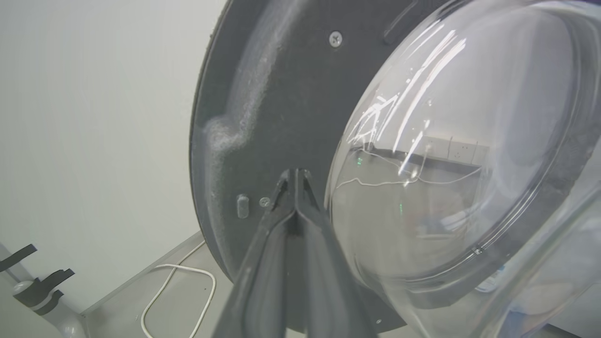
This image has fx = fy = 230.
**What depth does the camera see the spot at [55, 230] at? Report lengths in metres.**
The z-distance from the camera to the spot at [55, 230] is 0.510 m.

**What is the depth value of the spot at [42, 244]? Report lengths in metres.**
The depth of the spot at [42, 244] is 0.499 m.

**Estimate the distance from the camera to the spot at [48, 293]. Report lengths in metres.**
The distance from the camera to the spot at [48, 293] comes out to 0.526 m.

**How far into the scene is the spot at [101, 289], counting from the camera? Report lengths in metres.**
The depth of the spot at [101, 289] is 0.639 m.

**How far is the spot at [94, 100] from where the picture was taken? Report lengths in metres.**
The depth at the spot at [94, 100] is 0.486 m.

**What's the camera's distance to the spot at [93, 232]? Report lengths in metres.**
The distance from the camera to the spot at [93, 232] comes out to 0.575 m.

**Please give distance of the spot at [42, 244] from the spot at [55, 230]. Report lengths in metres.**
The distance of the spot at [42, 244] from the spot at [55, 230] is about 0.041 m.

